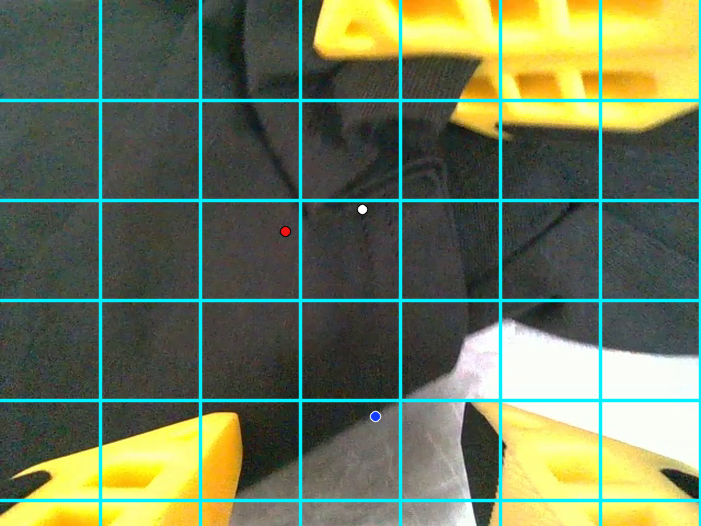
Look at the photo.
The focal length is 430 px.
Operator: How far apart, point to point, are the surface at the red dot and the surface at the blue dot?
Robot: Approx. 2.3 inches
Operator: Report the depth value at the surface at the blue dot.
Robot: Approx. 4.7 inches
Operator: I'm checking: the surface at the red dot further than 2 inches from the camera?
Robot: Yes
